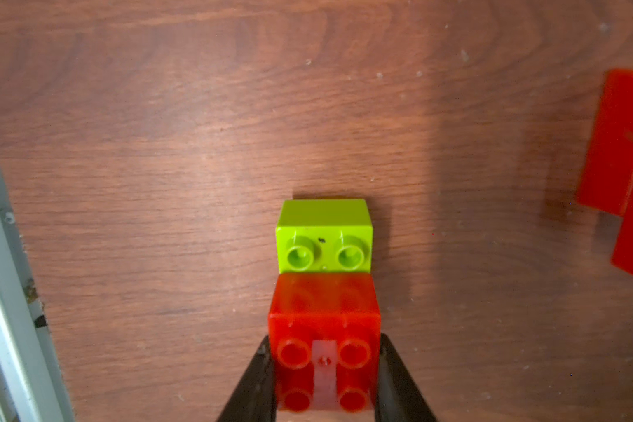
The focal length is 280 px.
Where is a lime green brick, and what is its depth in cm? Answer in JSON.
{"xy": [323, 230], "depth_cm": 9.0}
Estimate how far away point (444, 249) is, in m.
0.117
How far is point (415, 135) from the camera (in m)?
0.107
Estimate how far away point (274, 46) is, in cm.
10.0
